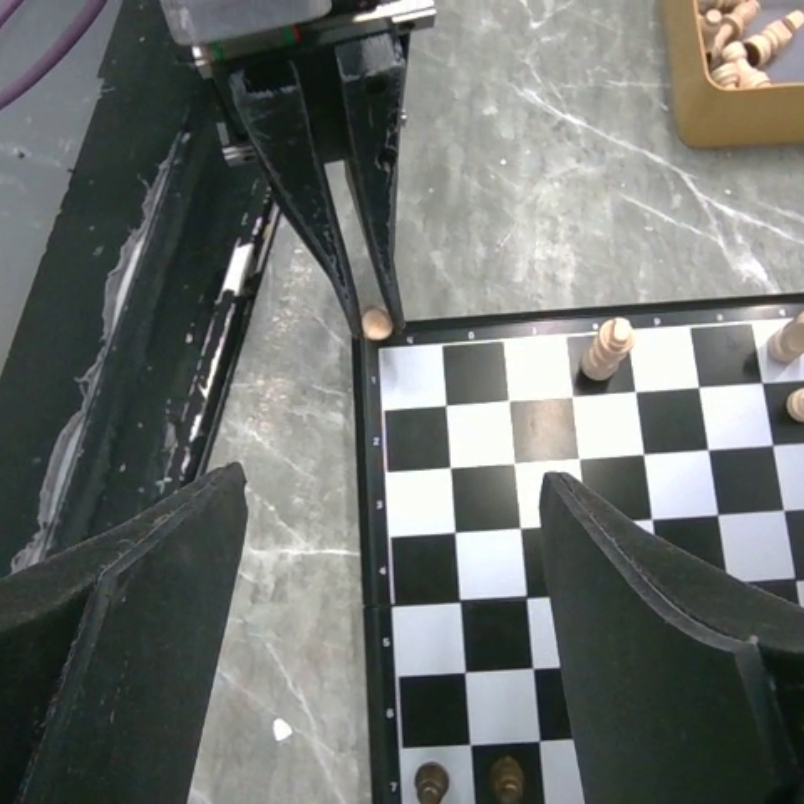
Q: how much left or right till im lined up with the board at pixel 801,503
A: From here, 0.190 m to the right.
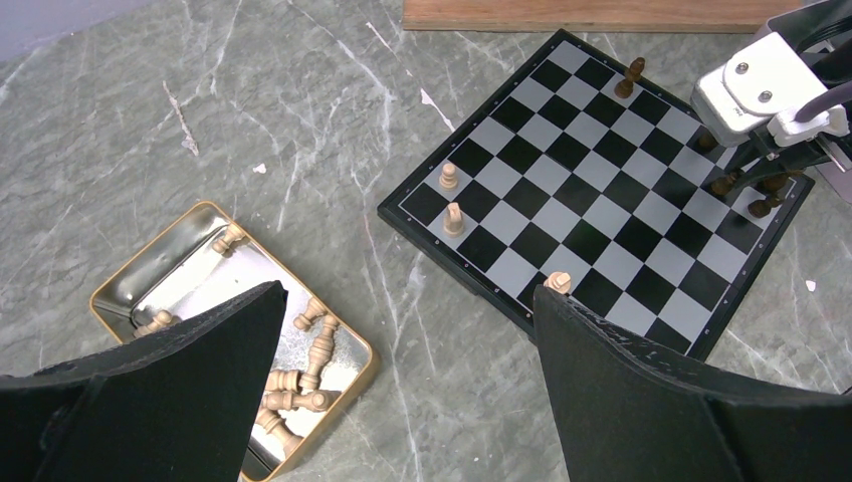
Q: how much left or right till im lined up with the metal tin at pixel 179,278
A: From here, 0.204 m to the left.
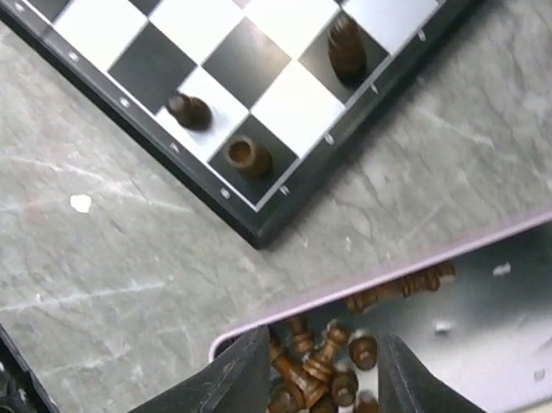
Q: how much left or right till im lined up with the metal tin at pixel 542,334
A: From here, 0.108 m to the right.
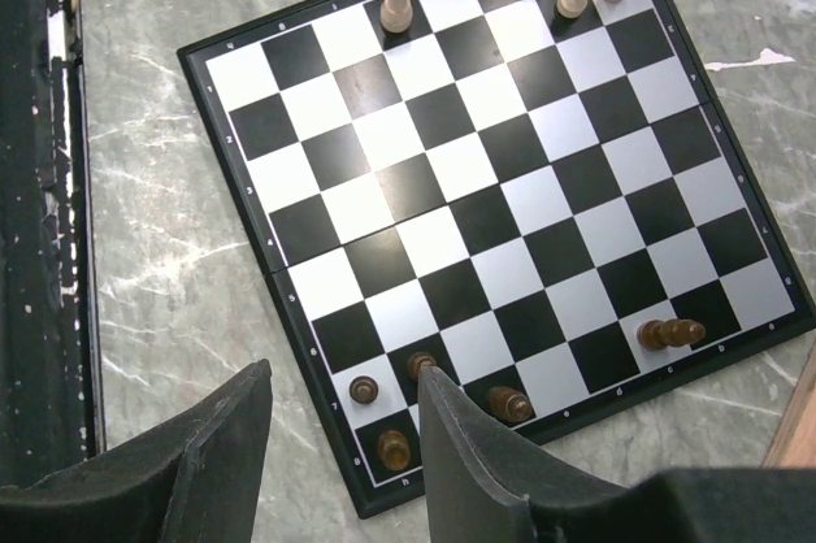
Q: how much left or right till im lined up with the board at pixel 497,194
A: From here, 0.080 m to the right.
